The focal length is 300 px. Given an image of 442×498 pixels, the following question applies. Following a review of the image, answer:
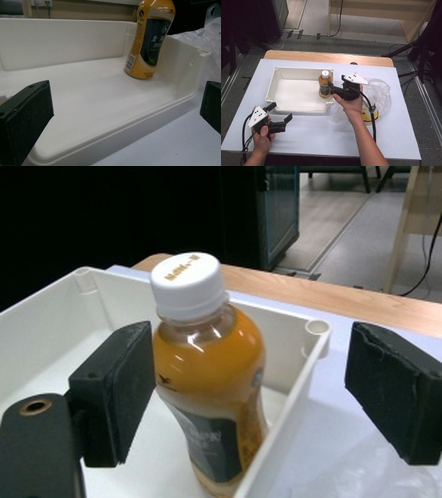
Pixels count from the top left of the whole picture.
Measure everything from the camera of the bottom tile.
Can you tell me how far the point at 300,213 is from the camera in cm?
262.1

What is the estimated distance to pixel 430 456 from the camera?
2.74 inches

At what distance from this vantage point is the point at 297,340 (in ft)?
0.78

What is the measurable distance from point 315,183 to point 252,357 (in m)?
3.70

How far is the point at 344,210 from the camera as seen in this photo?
8.222ft

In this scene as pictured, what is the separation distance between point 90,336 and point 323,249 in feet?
6.33

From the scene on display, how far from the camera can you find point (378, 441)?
22.1 cm

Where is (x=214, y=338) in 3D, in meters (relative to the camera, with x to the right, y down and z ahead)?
(-0.002, 0.003, 0.128)

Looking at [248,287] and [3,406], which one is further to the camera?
[248,287]

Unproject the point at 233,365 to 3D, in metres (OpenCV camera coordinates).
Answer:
(0.006, 0.014, 0.129)

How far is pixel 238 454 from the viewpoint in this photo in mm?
170

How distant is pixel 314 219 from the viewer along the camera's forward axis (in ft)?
8.12

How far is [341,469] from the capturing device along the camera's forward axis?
21.1 cm

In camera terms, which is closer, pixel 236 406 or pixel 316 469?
pixel 236 406

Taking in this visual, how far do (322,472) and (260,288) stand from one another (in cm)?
28.9

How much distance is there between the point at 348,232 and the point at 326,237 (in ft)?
0.54

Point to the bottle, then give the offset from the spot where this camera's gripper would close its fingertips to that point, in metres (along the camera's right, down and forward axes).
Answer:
(211,373), offset (-0.018, 0.011, 0.015)

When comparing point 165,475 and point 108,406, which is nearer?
point 108,406
